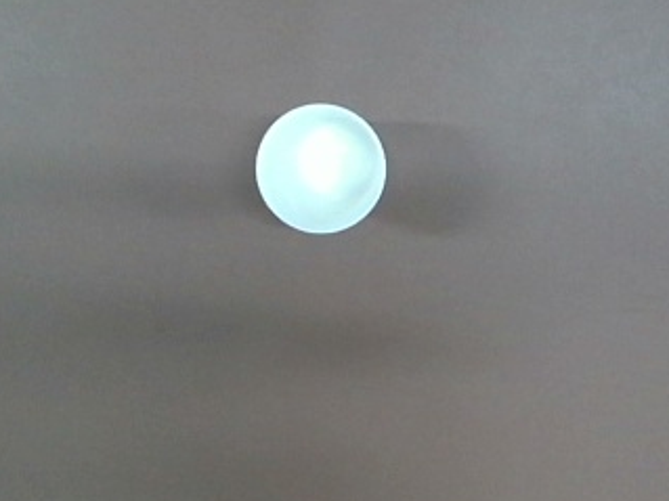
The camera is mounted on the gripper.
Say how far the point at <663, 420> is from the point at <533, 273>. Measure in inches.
5.6
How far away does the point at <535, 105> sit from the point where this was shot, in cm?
53.1
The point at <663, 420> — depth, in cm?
54.6
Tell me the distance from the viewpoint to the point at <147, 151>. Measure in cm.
58.5
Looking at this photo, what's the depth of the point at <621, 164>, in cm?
52.6
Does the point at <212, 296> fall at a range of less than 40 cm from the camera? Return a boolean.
false
